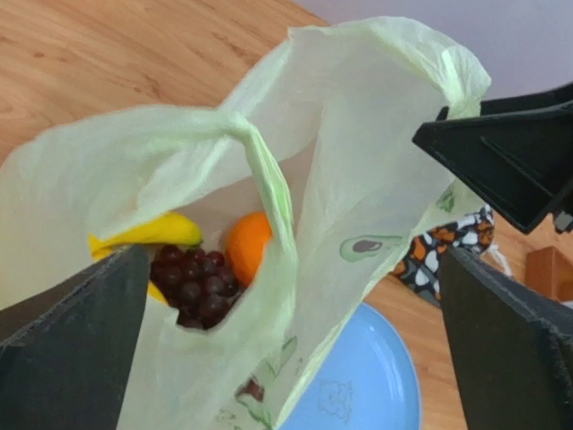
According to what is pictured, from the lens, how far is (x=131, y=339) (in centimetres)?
13.6

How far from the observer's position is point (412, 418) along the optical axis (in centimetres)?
59.6

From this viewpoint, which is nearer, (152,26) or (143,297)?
(143,297)

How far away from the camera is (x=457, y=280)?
13.5 centimetres

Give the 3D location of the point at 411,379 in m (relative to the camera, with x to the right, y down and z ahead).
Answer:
(0.138, 0.180, 0.611)

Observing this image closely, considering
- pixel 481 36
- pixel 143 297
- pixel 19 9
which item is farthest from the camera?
pixel 481 36

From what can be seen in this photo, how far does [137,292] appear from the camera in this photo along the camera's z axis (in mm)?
139

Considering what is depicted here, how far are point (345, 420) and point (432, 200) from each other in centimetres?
33.4

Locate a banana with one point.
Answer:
(156,229)

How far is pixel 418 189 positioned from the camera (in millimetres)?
322

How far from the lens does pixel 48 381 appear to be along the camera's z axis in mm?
92

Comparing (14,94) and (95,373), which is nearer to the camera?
(95,373)

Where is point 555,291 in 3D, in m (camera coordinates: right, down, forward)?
(0.398, 0.112, 0.810)

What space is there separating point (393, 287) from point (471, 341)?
0.566 meters

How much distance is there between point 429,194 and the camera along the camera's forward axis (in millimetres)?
321

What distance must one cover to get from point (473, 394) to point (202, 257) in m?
0.389

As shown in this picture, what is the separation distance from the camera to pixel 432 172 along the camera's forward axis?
12.62 inches

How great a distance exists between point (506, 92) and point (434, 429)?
522 mm
